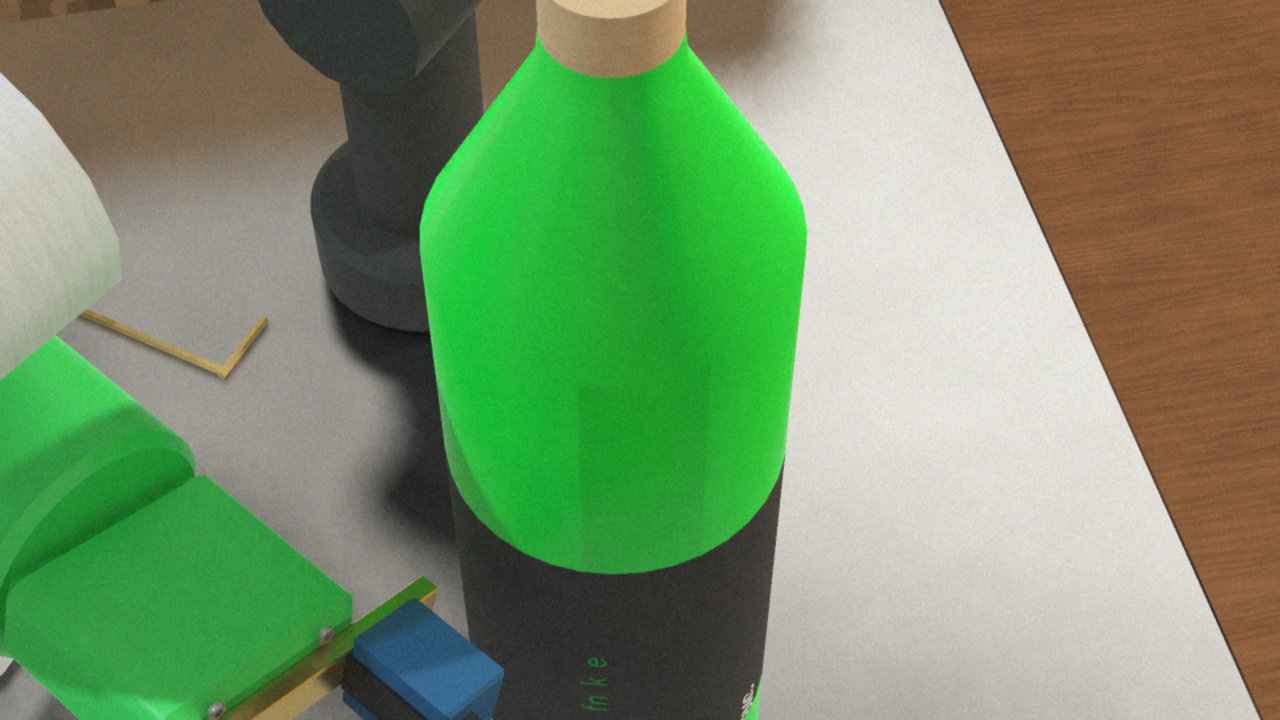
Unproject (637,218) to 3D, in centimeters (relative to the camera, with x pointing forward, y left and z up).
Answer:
(41.8, 0.1, 2.9)

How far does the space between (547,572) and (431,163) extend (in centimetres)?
22.9

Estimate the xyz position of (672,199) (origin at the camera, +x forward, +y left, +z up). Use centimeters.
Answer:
(41.9, -0.7, 3.3)

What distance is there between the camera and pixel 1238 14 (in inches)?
86.93

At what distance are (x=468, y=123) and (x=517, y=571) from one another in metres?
0.225

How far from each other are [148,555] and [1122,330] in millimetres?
1578

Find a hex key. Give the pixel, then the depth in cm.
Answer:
(178, 351), 72.8 cm

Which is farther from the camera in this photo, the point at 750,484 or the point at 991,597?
the point at 991,597

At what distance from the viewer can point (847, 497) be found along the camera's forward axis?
69.4cm

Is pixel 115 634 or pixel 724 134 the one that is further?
pixel 115 634

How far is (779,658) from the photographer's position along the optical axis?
656mm

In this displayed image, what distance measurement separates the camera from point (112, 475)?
1.553ft

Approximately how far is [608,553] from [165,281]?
32.2 cm

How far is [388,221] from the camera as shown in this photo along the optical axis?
2.346 feet

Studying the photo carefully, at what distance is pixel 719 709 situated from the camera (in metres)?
0.574

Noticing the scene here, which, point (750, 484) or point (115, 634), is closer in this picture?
point (115, 634)

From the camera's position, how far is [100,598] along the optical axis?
0.462 metres

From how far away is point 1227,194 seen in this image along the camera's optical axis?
204.8 centimetres
